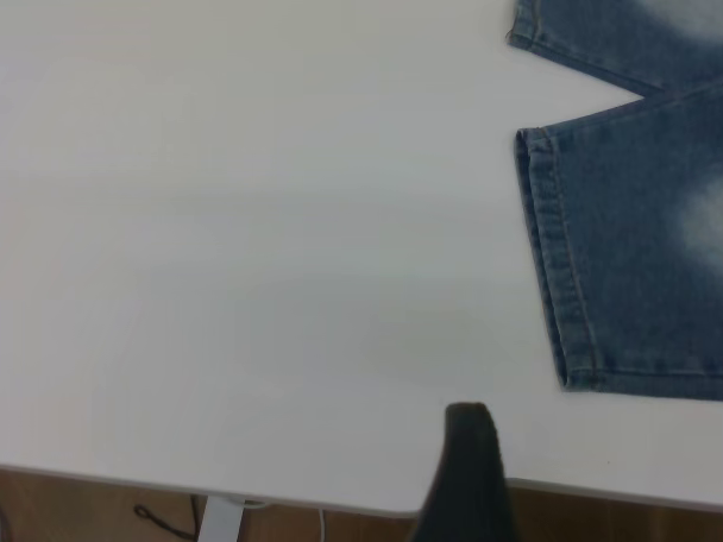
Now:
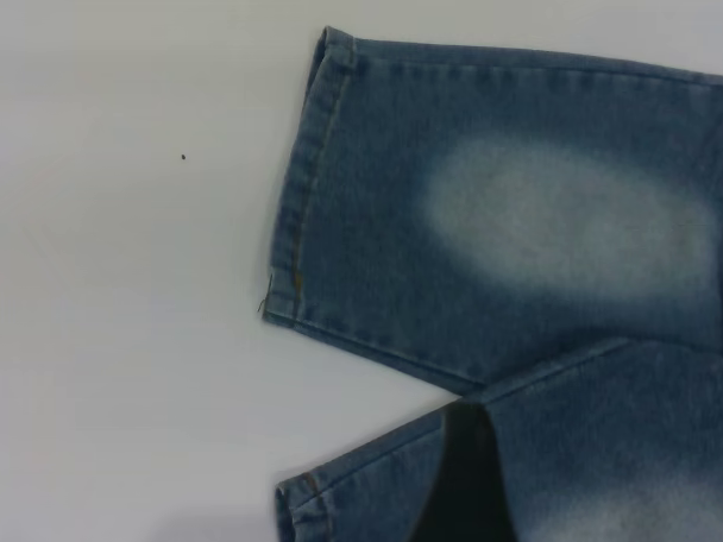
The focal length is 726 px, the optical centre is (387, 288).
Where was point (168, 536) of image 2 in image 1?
[448, 152]
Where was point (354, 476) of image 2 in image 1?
[574, 132]
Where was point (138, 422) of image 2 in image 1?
[429, 94]
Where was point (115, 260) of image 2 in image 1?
[414, 10]
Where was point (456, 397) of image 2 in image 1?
[649, 100]
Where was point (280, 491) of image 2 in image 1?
[520, 133]
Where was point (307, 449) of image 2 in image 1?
[540, 119]
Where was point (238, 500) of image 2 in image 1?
[493, 140]
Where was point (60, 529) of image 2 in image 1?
[381, 141]
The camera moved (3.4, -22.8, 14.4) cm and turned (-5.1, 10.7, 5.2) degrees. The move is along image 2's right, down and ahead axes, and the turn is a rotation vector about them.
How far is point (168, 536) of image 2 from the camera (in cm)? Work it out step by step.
Match in image 1: (448, 152)
Lens distortion: small
With the camera's turn undone = (448, 152) rotated by (5.1, -10.7, -5.2) degrees = (296, 84)
Parallax in y = 84 - 536 = -452 px
Pixels from centre = 84 - 288 = -204 px
Depth = (focal length * move down - pixels from centre * move ahead) / parallax = (726 * (-22.8) - (-204) * 14.4) / (-452) = (-16552.8 - (-2937.6)) / (-452) = -13615.2 / (-452) = 30.1 cm
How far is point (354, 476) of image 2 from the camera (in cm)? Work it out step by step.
Match in image 1: (574, 132)
Lens distortion: small
With the camera's turn undone = (574, 132) rotated by (5.1, -10.7, -5.2) degrees = (420, 58)
Parallax in y = 58 - 476 = -418 px
Pixels from centre = 58 - 288 = -230 px
Depth = (focal length * move down - pixels from centre * move ahead) / parallax = (726 * (-22.8) - (-230) * 14.4) / (-418) = (-16552.8 - (-3312)) / (-418) = -13240.8 / (-418) = 31.7 cm
